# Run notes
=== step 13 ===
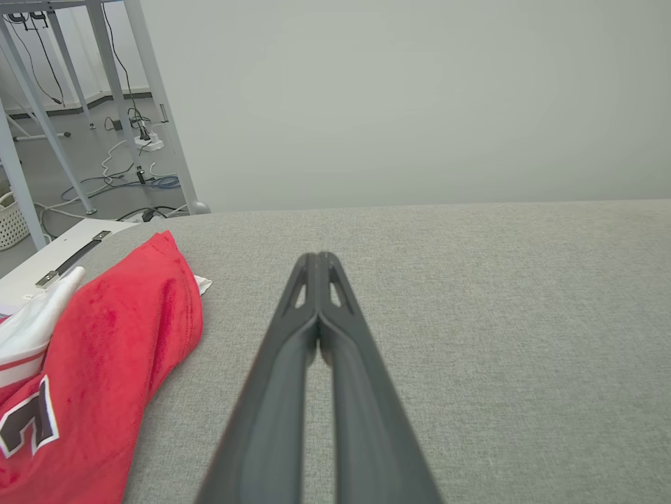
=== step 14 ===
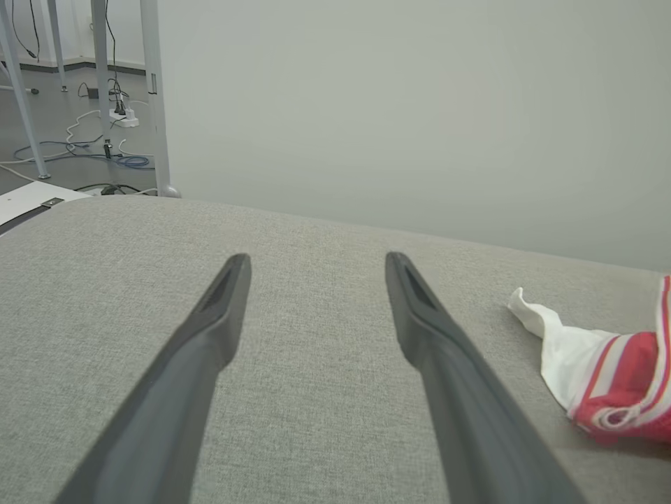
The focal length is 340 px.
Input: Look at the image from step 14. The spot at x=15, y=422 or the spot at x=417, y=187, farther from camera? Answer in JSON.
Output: {"value": "spot at x=417, y=187"}
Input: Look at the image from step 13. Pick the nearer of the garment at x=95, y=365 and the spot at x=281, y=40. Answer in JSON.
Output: {"value": "garment at x=95, y=365"}
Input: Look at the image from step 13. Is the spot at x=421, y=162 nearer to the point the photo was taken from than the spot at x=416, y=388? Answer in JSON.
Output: {"value": false}
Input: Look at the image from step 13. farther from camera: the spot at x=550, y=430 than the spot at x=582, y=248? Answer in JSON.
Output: {"value": false}
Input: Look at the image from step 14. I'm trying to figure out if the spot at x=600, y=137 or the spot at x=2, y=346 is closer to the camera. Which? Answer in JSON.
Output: {"value": "spot at x=2, y=346"}
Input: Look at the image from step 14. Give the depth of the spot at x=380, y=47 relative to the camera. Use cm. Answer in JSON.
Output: {"value_cm": 51.5}
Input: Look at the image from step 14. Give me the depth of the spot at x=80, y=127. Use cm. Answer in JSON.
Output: {"value_cm": 148.8}
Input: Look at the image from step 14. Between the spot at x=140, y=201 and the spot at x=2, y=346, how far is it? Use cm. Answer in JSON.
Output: {"value_cm": 23.4}
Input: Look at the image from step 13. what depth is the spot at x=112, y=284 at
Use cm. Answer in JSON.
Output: {"value_cm": 25.9}
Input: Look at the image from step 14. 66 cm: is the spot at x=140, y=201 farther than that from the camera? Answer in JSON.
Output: {"value": false}
